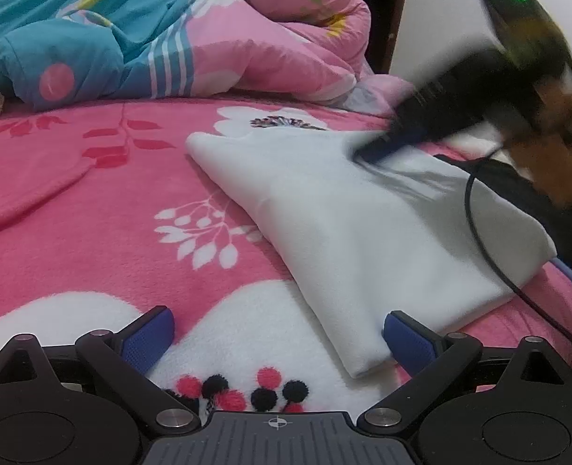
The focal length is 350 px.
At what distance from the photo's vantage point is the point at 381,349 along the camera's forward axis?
0.424ft

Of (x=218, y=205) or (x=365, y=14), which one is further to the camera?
(x=365, y=14)

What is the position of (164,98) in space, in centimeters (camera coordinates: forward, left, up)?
(55.6, 21.1, 23.5)

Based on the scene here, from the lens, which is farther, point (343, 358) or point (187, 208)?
point (187, 208)

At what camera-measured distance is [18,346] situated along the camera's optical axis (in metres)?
0.073

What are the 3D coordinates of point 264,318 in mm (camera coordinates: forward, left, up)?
(150, 9, -37)

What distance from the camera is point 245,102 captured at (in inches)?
25.45

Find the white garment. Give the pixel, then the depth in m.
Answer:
[353, 225], 0.179 m

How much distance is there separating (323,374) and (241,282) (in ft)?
0.207

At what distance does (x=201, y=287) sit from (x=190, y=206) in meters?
0.091

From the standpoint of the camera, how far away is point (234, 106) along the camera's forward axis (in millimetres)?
592

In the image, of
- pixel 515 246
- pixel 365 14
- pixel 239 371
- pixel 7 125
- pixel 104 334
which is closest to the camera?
pixel 104 334

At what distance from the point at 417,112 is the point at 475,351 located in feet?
0.546

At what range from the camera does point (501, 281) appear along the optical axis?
18.7cm

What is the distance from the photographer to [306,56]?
64.5 centimetres

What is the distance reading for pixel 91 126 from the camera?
15.02 inches

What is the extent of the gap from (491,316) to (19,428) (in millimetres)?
223

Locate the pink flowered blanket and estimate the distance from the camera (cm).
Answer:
(42, 216), 18.1 cm

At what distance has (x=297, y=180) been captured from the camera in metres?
0.200
